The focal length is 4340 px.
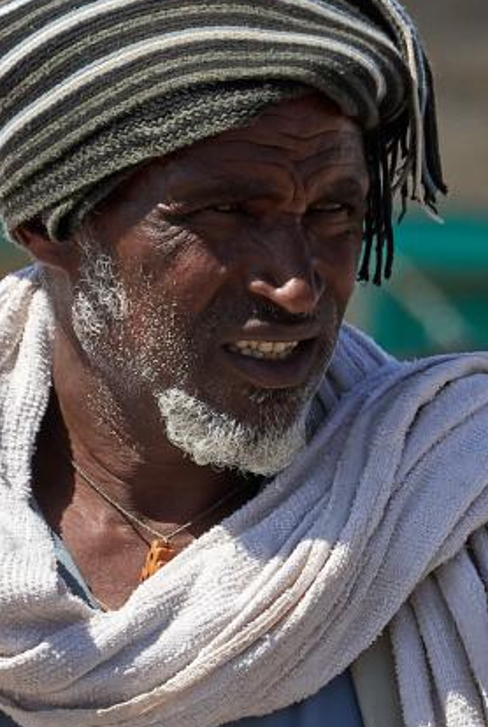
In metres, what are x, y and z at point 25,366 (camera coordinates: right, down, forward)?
(-0.24, 0.00, 4.84)

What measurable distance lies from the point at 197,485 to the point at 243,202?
430 millimetres

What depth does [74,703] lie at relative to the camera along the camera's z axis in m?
4.31

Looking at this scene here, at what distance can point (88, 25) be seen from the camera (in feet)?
14.7

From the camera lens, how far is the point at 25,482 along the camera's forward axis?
4.64 meters

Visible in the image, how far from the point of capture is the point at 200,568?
4.33 m

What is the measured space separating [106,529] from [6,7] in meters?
0.58

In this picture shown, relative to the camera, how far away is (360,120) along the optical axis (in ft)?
14.8

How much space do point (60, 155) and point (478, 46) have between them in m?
20.2

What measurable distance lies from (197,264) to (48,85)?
26cm

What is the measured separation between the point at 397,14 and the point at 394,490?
0.50 m

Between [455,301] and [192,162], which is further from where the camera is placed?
[455,301]

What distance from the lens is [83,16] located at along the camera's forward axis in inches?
177

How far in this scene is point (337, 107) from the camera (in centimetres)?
444

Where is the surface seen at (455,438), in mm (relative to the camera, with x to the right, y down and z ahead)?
(215, 76, 4408)

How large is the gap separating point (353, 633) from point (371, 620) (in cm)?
2

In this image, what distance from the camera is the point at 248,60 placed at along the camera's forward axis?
431cm

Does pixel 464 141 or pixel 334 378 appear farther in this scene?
pixel 464 141

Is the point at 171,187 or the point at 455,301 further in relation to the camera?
the point at 455,301

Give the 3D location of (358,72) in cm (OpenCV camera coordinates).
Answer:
(11, -29, 435)

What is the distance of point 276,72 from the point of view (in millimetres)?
4287
